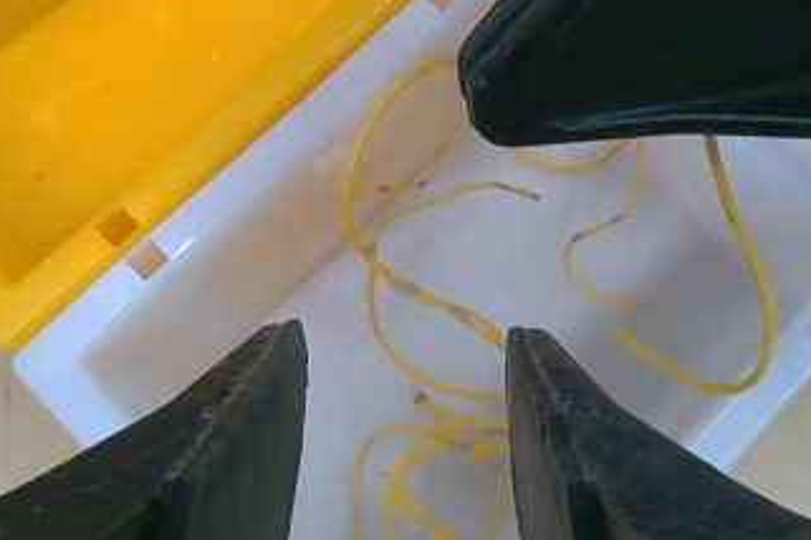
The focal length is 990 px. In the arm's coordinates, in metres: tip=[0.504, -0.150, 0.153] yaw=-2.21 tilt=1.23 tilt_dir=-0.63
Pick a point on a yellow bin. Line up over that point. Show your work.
Yellow bin: at (44, 18)
Going straight down, the gripper lands at: (425, 453)
Offset right in the image ≈ -0.118 m
Offset up in the image ≈ 0.132 m
Image right, in the arm's axes = (cos(yaw), sin(yaw)) = (cos(-2.21), sin(-2.21)) = (-0.597, -0.803)
Image up, in the arm's axes = (-sin(yaw), cos(yaw)) = (0.803, -0.597)
Move = offset right * image right + offset up * image up = -0.118 * (-0.597, -0.803) + 0.132 * (0.803, -0.597) = (0.176, 0.016) m
Target = tip + move = (0.504, -0.150) + (0.176, 0.016) = (0.680, -0.134) m
Distance to move = sqrt(0.176^2 + 0.016^2) = 0.177 m
Lined up already (within 0.02 m)? 0.177 >= 0.02, so no
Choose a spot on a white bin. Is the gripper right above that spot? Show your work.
White bin: at (258, 253)
Going straight down, the gripper lands at: (425, 453)
Offset right in the image ≈ -0.039 m
Offset up in the image ≈ 0.042 m
Image right, in the arm's axes = (cos(yaw), sin(yaw)) = (cos(-2.21), sin(-2.21)) = (-0.597, -0.803)
Image up, in the arm's axes = (-sin(yaw), cos(yaw)) = (0.803, -0.597)
Move = offset right * image right + offset up * image up = -0.039 * (-0.597, -0.803) + 0.042 * (0.803, -0.597) = (0.057, 0.006) m
Target = tip + move = (0.504, -0.150) + (0.057, 0.006) = (0.561, -0.144) m
Distance to move = sqrt(0.057^2 + 0.006^2) = 0.057 m
Lined up (within 0.02 m)? 0.057 >= 0.02, so no
